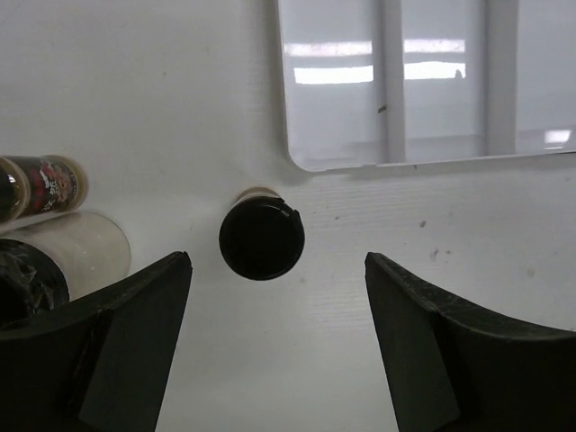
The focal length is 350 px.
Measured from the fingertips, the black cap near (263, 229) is 2.1 cm away.
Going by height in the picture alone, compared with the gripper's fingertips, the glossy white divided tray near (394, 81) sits higher.
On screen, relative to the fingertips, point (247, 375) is lower.
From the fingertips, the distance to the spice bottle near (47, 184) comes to 15.4 cm.
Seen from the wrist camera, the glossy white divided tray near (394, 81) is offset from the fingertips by 8.4 cm right.
